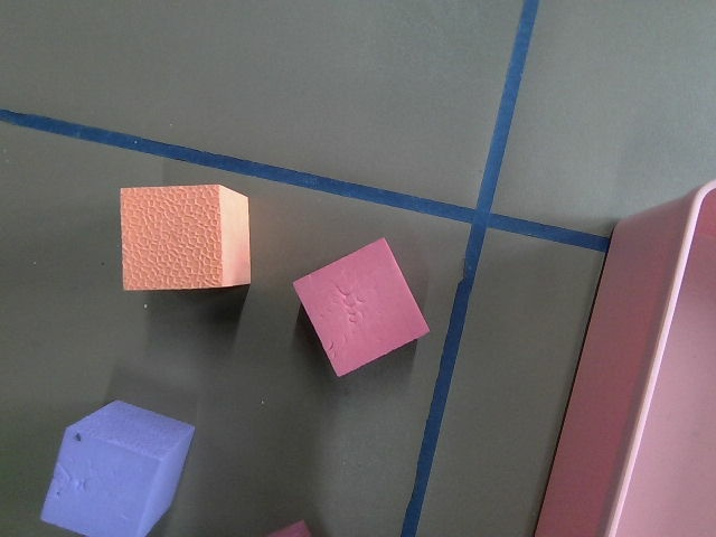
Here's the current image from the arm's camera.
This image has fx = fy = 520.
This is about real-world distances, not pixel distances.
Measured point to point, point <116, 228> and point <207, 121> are 3.9 inches apart.
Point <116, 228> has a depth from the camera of 14.3 inches.
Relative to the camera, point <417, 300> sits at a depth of 14.0 inches.
